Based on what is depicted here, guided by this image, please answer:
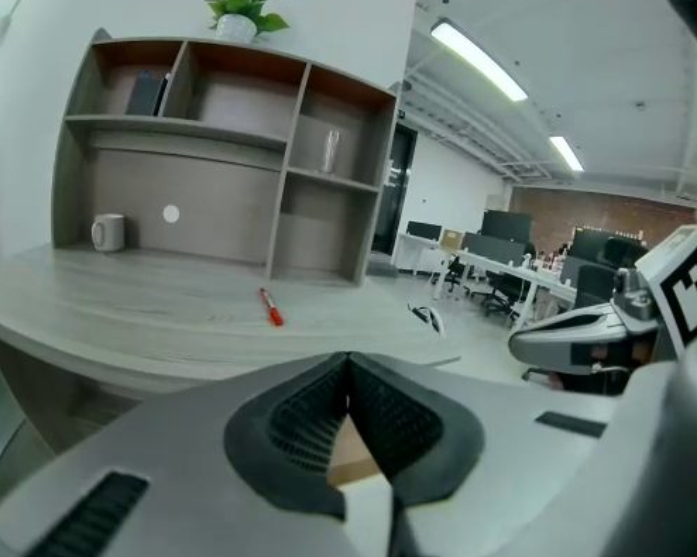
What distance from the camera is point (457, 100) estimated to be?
1973mm

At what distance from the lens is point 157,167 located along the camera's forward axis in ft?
1.338

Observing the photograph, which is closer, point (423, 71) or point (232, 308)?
point (232, 308)

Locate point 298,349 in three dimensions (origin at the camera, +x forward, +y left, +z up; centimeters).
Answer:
(28.6, 6.8, -9.8)

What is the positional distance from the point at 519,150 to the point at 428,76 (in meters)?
2.285

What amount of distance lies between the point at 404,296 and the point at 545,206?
4014 millimetres

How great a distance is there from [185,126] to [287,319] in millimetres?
466

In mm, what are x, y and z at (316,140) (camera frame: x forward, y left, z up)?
(531, 93, 397)

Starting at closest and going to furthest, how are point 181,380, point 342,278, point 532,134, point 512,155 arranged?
point 181,380 < point 342,278 < point 532,134 < point 512,155

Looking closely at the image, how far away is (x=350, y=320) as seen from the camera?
1.304 feet

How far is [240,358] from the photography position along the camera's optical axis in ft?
0.787

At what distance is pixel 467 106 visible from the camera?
6.714 ft

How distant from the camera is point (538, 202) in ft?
11.875

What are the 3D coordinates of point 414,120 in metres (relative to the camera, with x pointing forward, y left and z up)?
(2.678, -1.035, 2.431)

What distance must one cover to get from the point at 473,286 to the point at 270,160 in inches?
158.57

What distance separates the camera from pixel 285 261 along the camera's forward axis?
2.051 ft

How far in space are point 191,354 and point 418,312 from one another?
51.00 inches

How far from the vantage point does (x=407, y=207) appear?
358.5 cm

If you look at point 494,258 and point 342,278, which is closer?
point 342,278

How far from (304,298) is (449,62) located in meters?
2.828

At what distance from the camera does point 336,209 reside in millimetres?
622

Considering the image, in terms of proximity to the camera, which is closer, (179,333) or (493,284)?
(179,333)

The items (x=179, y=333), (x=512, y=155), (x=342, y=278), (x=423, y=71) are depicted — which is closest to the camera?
(x=179, y=333)
